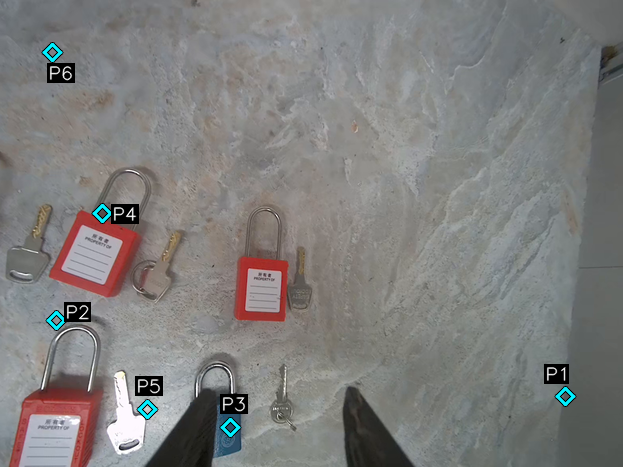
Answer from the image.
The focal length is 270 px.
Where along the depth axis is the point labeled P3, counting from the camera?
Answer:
Looks like 0.184 meters.
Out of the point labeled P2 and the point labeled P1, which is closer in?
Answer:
The point labeled P2, I think.
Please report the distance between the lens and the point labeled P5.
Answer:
Approximately 0.175 meters.
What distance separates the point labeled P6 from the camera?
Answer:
Roughly 0.184 meters from the viewpoint.
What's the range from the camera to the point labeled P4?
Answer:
Somewhere near 0.182 meters.
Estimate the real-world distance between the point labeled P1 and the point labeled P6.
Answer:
Approximately 0.606 meters.
